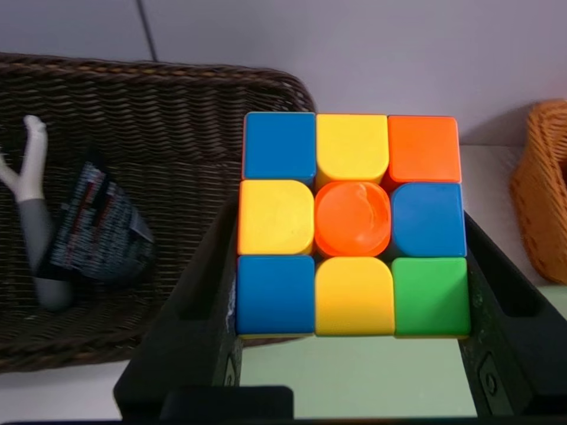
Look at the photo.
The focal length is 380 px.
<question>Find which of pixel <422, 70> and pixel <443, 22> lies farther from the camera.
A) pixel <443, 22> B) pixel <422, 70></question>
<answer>B) pixel <422, 70></answer>
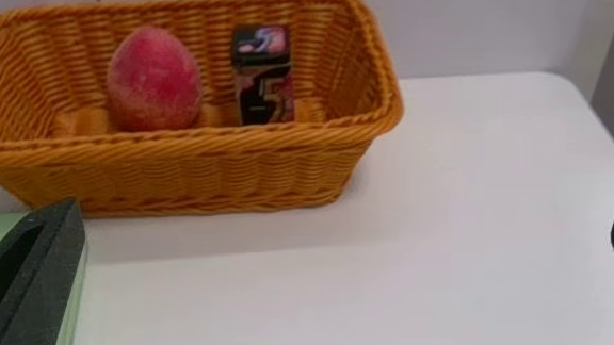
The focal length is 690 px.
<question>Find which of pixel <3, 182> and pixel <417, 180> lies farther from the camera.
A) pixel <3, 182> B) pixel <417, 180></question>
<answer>B) pixel <417, 180></answer>
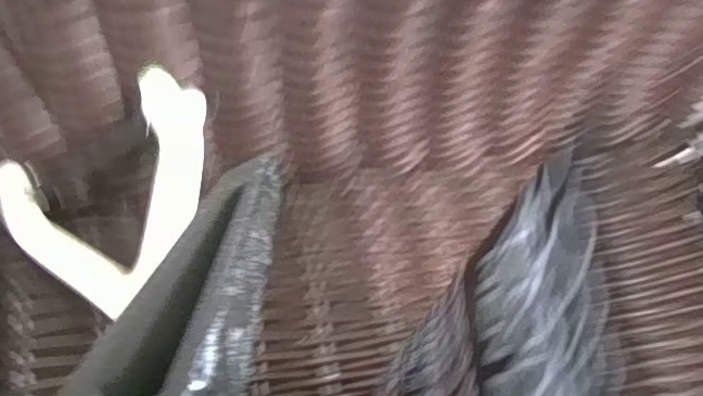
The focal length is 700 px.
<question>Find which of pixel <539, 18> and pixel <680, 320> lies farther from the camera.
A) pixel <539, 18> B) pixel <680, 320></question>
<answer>B) pixel <680, 320></answer>
